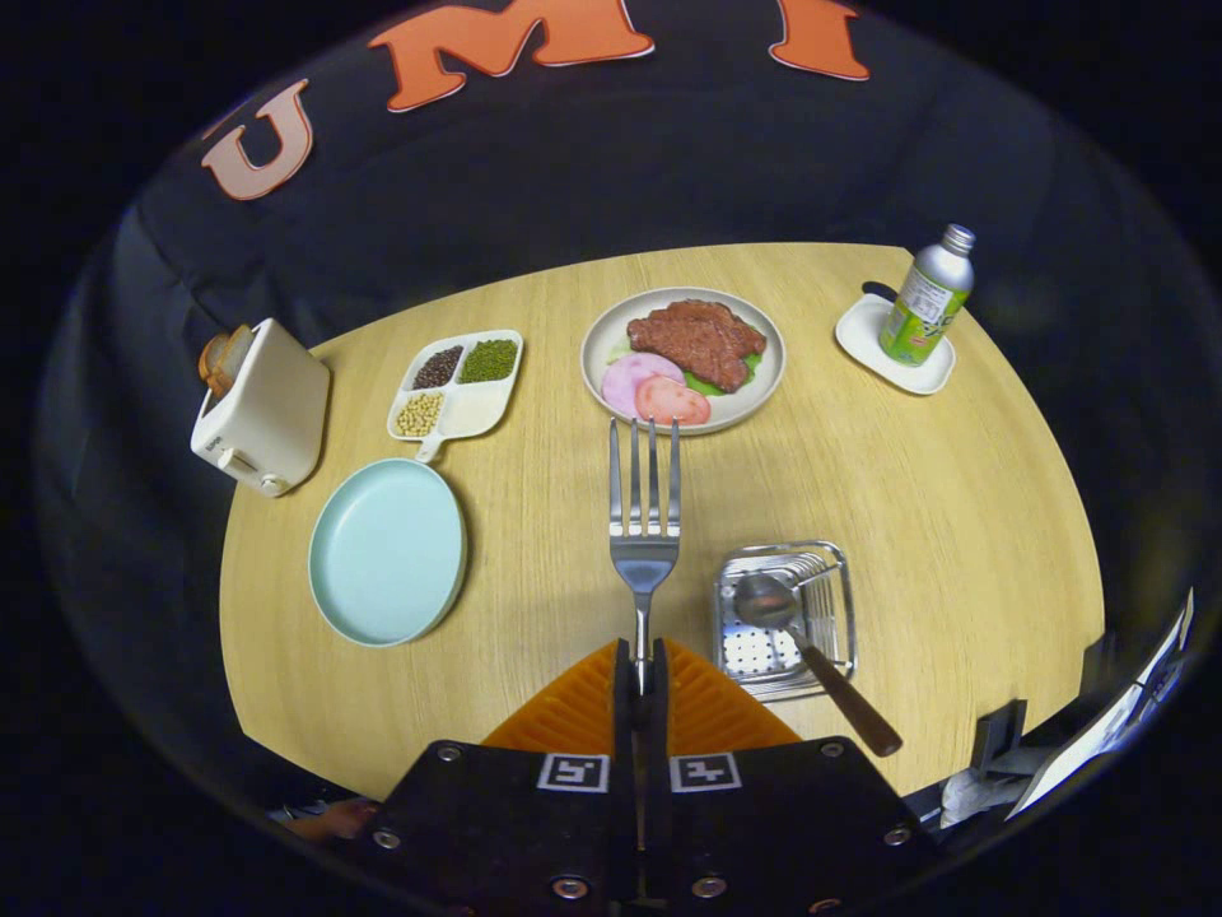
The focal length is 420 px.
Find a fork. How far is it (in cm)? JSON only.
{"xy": [639, 543], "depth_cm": 15.8}
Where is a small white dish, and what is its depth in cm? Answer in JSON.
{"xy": [922, 380], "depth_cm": 37.6}
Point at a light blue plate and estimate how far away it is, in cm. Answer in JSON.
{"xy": [391, 533], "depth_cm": 36.1}
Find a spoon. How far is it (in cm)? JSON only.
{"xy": [764, 600], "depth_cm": 26.2}
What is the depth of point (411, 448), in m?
0.417
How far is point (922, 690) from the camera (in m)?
0.243
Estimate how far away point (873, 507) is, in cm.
32.2
